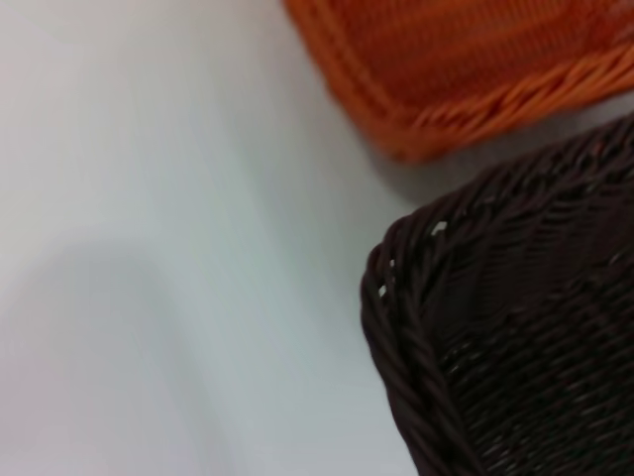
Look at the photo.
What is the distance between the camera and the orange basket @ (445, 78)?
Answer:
0.313 meters.
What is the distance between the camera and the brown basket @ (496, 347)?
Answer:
0.279 meters.
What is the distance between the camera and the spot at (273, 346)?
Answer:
0.280 meters.
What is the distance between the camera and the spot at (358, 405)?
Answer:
0.276 meters.
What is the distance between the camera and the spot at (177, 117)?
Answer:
0.304 meters.
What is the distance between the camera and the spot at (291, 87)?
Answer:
0.312 meters.
